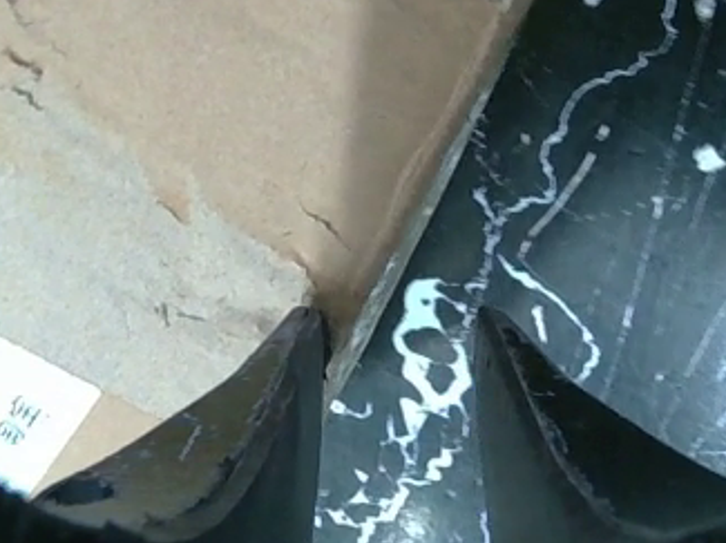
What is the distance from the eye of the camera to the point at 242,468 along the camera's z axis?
8.4cm

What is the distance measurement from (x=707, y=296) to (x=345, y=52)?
0.429ft

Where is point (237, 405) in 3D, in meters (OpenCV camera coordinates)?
(-0.014, 0.015, 0.102)

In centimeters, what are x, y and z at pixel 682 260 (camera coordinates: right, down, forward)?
(8.1, -0.3, 21.8)

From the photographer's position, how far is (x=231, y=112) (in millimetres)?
142

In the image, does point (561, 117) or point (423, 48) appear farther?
point (561, 117)

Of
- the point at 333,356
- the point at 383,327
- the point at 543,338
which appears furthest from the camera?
the point at 383,327

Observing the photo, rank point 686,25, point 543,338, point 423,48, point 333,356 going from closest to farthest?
point 423,48 → point 333,356 → point 686,25 → point 543,338

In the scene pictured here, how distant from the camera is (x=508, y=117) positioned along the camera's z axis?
0.226 metres

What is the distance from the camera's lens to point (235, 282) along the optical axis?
0.504ft

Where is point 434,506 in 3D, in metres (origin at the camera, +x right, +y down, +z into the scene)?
(0.023, 0.074, 0.282)

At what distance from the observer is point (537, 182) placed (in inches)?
9.01

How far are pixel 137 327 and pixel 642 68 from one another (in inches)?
5.19

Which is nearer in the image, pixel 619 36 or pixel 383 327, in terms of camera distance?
pixel 619 36

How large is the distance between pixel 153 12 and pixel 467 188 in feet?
0.391

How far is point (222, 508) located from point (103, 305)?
9.5 centimetres

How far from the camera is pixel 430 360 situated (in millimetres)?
264

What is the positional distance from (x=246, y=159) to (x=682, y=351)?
5.38 inches

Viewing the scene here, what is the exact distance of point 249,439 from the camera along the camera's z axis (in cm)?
9.1

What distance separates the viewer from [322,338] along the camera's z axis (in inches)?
5.78

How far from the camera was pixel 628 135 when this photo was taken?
0.213m

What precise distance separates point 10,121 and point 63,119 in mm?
11

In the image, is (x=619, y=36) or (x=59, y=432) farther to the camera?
(x=619, y=36)
